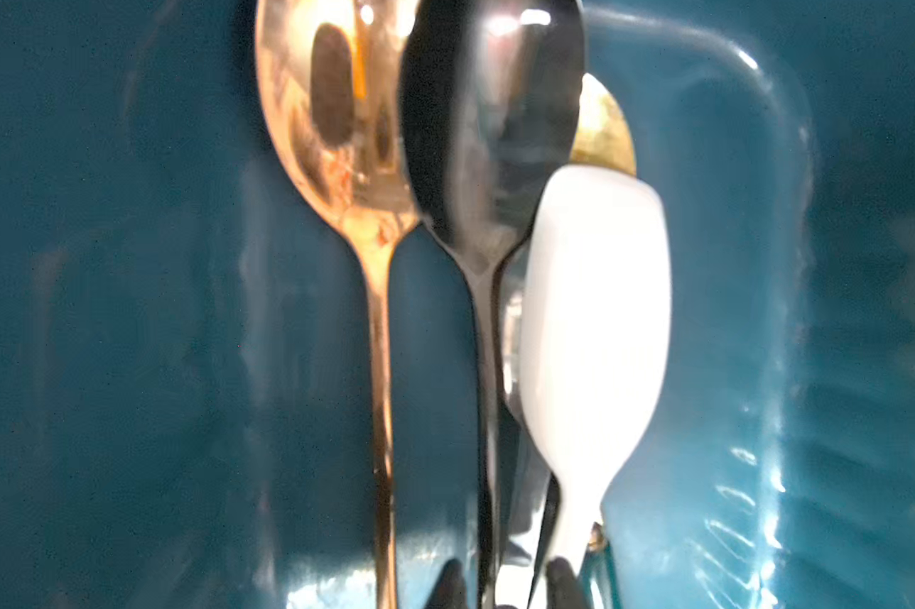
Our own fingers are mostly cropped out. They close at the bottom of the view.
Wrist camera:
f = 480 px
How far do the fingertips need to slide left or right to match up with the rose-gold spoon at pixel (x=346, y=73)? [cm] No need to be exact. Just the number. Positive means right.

-3

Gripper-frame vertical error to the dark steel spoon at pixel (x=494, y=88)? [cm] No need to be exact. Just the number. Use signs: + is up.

8

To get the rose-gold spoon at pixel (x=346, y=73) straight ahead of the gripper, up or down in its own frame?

up

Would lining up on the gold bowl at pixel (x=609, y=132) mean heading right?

Yes

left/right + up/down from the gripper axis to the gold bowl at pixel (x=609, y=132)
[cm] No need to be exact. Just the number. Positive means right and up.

(2, 7)

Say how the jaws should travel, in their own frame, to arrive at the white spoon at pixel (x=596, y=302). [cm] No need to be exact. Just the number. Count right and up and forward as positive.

(2, 5, 2)

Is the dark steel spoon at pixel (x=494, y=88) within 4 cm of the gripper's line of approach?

No

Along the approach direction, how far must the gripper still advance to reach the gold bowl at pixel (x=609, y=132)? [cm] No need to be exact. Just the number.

5

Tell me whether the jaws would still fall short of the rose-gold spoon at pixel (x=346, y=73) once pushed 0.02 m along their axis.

Yes

